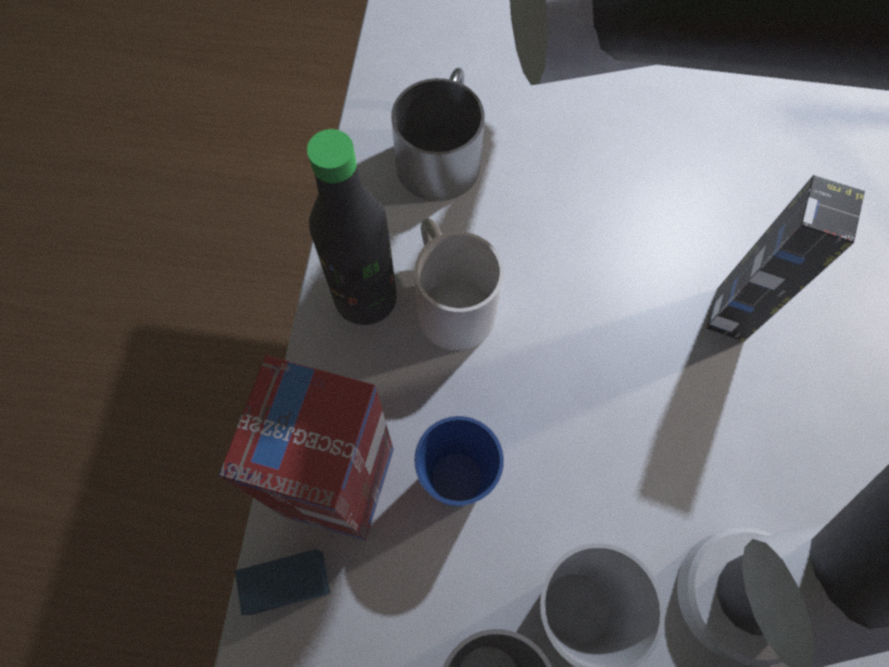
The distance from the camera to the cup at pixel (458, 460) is 62.1 cm.
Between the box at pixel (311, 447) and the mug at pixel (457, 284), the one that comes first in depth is the box.
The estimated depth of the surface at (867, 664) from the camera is 56.8 cm.
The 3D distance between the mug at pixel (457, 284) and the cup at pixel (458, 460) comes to 16.7 cm.
